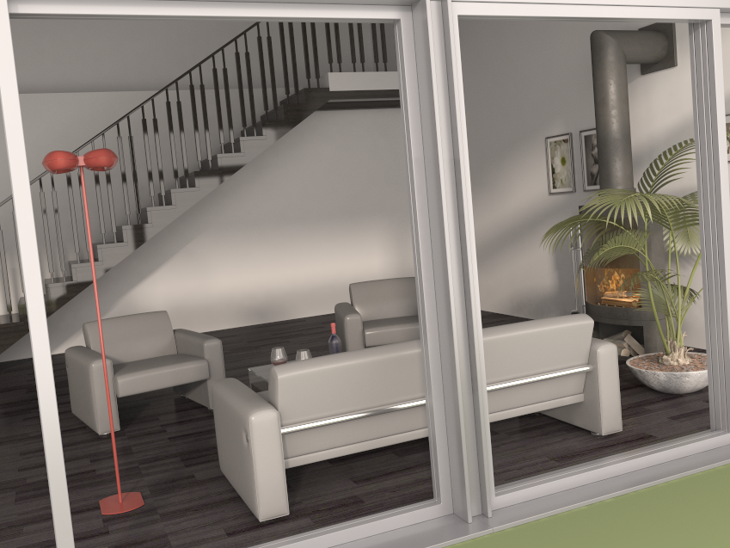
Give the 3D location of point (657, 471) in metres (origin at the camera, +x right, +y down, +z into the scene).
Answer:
(1.40, 0.94, 3.64)

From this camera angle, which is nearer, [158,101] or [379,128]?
[158,101]

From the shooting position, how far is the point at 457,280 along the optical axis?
3.24m

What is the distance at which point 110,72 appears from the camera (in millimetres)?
9941

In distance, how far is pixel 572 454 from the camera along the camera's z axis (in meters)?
4.03

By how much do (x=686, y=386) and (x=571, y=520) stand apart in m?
2.02

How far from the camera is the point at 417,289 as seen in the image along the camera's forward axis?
332 cm

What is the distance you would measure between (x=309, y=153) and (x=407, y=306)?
3833 mm

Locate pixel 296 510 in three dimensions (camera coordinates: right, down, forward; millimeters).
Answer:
(-325, 1119, 3626)

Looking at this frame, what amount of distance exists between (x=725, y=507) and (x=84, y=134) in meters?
7.90

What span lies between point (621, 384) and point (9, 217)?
686 centimetres

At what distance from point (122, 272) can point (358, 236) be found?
10.1ft

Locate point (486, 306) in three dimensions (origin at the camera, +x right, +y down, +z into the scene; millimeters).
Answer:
(1466, 395, 9204)

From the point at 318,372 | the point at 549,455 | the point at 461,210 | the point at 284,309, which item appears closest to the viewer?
the point at 461,210

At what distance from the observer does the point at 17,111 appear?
255cm

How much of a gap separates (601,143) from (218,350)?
3.39 m

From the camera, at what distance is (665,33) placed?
20.0 ft

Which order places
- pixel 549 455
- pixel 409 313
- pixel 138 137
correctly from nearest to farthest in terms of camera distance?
pixel 549 455 → pixel 409 313 → pixel 138 137

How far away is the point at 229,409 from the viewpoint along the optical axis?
12.2 ft

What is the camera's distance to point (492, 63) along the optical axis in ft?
27.8

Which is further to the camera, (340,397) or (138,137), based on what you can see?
(138,137)

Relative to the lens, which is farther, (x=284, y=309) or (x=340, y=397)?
(x=284, y=309)

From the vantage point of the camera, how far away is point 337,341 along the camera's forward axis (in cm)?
522
